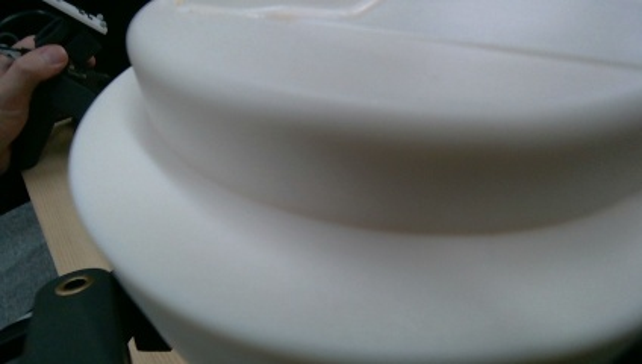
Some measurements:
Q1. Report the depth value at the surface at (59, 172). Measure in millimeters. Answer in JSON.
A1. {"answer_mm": 323}

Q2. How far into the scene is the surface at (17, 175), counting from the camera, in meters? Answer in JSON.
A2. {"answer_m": 0.323}

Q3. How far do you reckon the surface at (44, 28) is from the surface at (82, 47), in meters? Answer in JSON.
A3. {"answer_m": 0.028}

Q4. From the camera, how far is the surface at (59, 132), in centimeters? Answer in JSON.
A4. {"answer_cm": 37.1}

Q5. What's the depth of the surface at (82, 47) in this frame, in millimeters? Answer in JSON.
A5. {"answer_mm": 305}

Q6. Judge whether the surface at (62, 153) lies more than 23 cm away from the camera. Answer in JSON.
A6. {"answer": true}

